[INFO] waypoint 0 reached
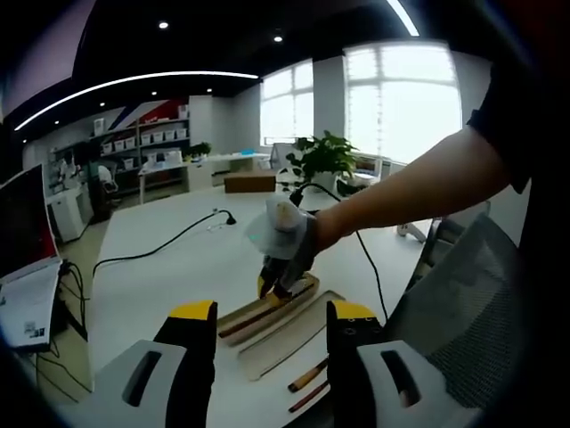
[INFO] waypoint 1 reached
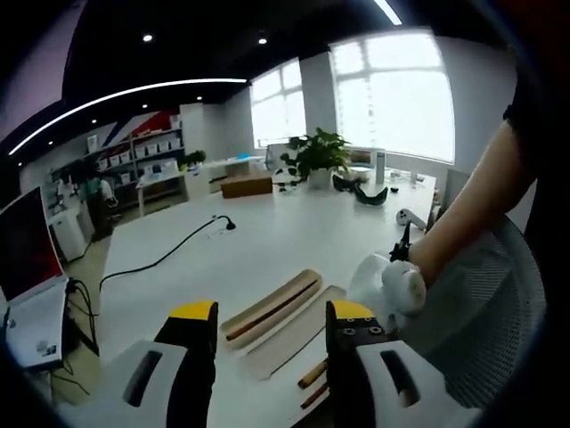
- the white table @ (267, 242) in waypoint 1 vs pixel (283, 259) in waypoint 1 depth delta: 9.2 cm
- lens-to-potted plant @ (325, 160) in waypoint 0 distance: 108.6 cm
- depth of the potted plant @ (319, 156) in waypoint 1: 108.7 cm
